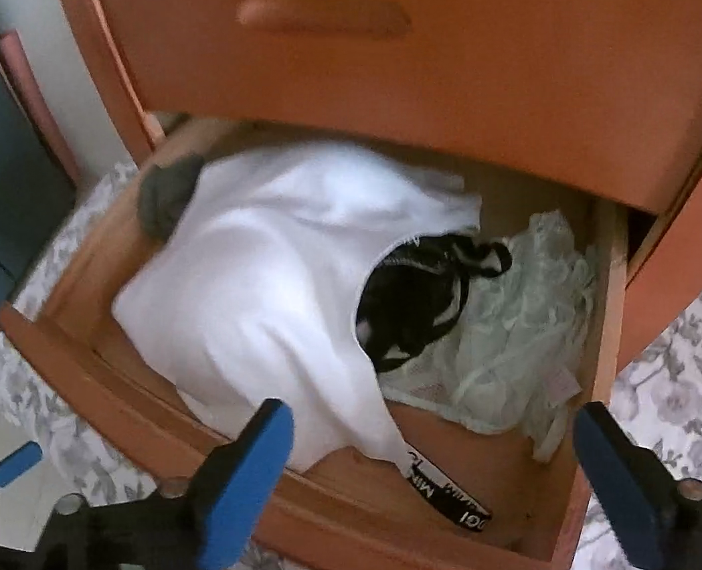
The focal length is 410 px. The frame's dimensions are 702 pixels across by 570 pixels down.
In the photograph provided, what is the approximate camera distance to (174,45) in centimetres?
22.4

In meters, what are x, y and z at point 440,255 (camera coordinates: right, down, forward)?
(0.056, -0.019, 0.254)

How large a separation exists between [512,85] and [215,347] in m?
0.20

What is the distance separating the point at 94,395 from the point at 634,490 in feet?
0.70

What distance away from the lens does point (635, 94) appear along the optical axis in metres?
0.13

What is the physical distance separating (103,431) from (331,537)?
115mm

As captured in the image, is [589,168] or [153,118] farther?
[153,118]

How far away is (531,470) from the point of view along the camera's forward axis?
20.6 cm

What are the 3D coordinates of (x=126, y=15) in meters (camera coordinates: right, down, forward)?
(-0.169, -0.185, 0.212)

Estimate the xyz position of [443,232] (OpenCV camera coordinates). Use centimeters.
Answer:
(5.9, -3.4, 25.8)

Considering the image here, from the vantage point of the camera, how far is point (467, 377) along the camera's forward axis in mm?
228

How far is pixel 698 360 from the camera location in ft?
1.18

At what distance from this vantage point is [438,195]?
0.937 feet

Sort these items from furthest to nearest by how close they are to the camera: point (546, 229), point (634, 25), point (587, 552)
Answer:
point (587, 552)
point (546, 229)
point (634, 25)

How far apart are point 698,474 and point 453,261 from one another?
0.38m

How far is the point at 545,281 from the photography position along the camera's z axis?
0.798ft

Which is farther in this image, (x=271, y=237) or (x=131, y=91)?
(x=131, y=91)

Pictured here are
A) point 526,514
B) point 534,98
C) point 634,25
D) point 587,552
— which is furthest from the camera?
point 587,552

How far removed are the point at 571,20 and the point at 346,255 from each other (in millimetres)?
157

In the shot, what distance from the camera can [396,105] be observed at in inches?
7.83

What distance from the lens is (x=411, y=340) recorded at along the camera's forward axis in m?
0.25

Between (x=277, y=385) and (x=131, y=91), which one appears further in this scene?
(x=131, y=91)

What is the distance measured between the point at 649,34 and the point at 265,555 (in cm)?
48.8
